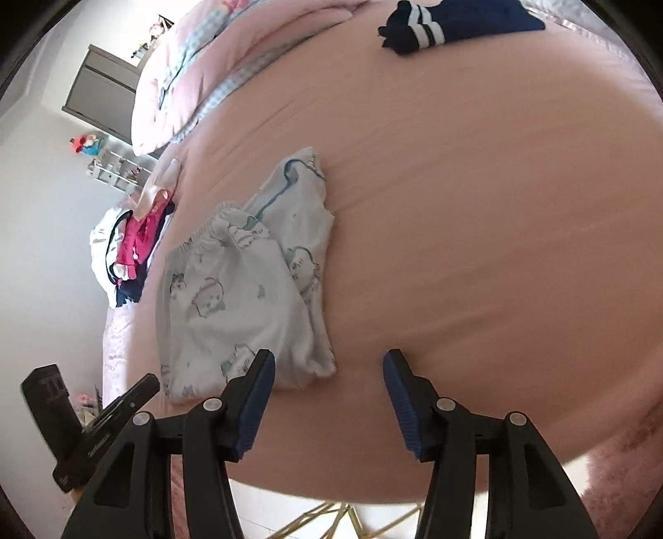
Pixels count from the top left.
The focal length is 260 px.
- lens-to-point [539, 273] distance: 11 cm
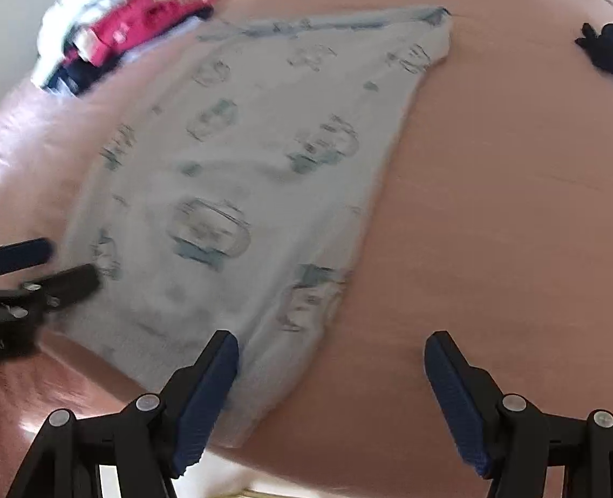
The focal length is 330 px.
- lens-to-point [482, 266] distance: 14 cm
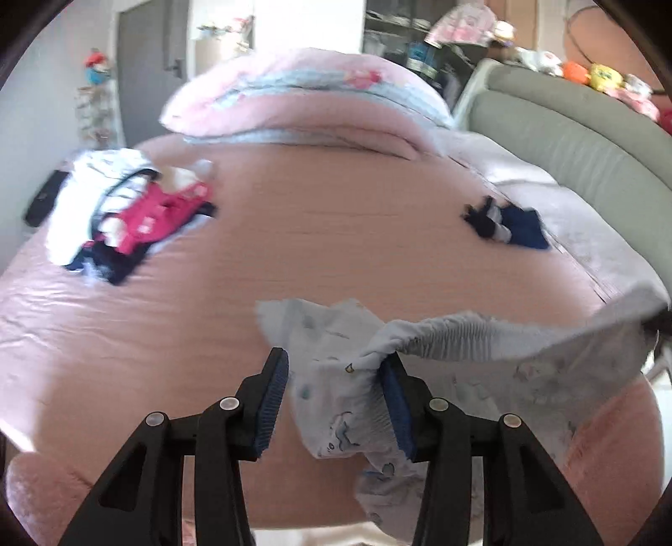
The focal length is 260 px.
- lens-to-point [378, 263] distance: 34 cm
